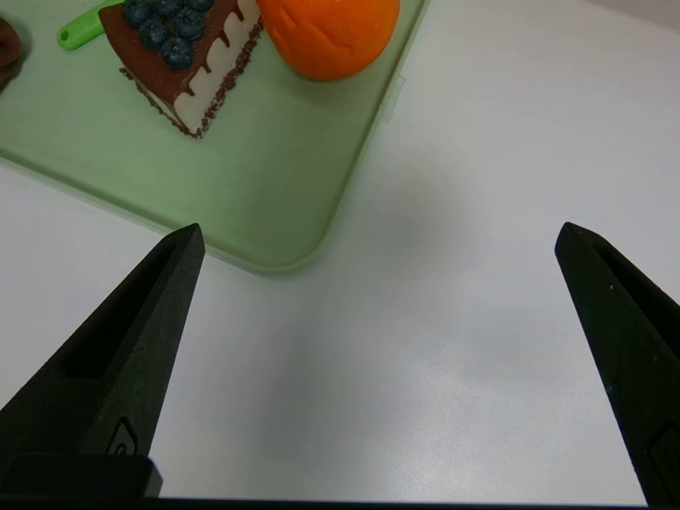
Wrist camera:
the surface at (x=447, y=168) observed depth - 10.6 inches
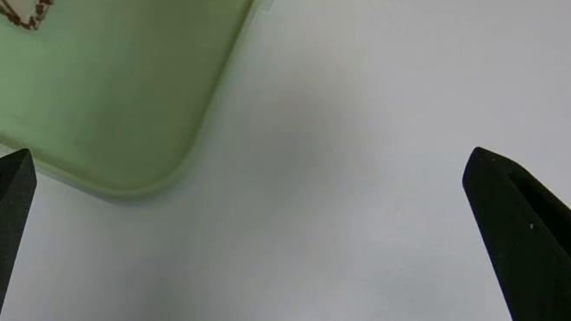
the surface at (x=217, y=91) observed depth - 10.3 inches
